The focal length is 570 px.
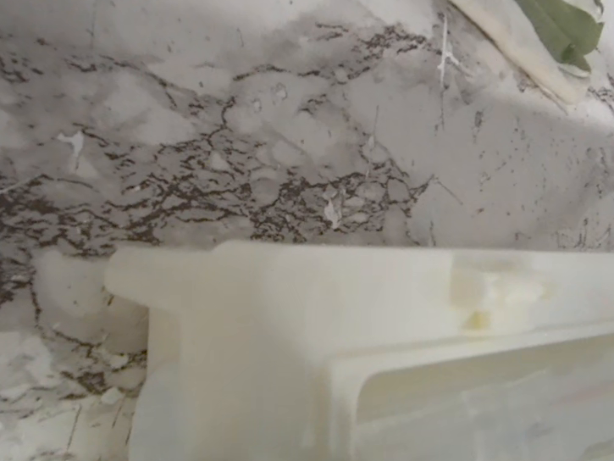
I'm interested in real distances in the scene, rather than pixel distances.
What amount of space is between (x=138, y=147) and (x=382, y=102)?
102 mm

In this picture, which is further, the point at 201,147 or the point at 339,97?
the point at 339,97

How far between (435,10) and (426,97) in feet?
0.117

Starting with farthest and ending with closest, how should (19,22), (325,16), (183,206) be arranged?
(325,16) → (183,206) → (19,22)

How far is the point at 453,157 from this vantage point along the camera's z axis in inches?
9.76

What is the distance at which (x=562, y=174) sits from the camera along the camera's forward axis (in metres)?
0.310

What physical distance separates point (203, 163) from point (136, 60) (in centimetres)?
3.4

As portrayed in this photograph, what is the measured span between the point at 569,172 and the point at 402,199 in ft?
0.446

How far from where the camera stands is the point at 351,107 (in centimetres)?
20.7

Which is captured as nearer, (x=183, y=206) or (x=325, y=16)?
(x=183, y=206)

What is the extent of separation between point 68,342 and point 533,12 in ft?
0.797

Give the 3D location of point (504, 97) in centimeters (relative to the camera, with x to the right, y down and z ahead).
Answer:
(9.2, -6.0, 27.4)

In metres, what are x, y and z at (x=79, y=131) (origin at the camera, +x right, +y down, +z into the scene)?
(-0.060, -0.024, 0.143)

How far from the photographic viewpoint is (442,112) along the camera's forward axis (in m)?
0.243

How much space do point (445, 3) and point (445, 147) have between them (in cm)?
5.8

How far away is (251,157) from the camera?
0.588 feet

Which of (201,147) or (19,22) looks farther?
(201,147)

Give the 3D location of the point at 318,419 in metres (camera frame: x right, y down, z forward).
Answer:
(0.001, 0.026, 0.089)

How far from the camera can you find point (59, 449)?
0.143 meters

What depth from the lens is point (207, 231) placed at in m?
0.169

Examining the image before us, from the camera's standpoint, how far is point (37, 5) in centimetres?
13.5

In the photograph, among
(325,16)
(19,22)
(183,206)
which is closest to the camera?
(19,22)

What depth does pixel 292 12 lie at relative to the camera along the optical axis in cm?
18.8
